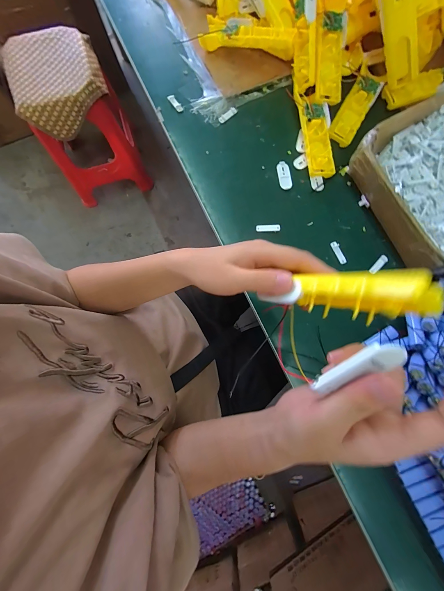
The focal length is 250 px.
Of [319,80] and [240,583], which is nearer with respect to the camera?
[319,80]

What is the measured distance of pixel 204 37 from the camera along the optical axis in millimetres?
438

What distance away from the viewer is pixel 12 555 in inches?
5.80

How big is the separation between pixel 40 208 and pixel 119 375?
1341mm

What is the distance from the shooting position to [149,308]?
0.433 metres

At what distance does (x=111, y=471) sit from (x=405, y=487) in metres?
0.355

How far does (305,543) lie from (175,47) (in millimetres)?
1274

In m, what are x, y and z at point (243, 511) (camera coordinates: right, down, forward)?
(0.080, 0.786, 0.897)

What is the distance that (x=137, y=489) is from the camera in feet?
0.789

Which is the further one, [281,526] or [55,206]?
[55,206]

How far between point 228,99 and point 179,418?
537 mm

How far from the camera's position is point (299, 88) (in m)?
0.419

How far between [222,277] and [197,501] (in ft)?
3.414

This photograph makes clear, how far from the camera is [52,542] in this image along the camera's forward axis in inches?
6.43

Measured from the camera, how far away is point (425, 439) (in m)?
0.139

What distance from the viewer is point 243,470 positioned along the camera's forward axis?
0.226 metres

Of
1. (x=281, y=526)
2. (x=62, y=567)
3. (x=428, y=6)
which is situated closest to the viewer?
(x=62, y=567)

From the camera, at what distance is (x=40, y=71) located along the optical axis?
0.837 metres

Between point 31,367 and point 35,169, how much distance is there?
59.11 inches

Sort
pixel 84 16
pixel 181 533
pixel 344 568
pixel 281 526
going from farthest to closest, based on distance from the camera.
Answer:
pixel 84 16 → pixel 281 526 → pixel 344 568 → pixel 181 533

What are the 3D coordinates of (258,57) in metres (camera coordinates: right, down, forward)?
(0.068, -0.438, 0.464)

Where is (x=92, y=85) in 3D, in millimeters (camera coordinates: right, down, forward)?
(-412, -673, 819)
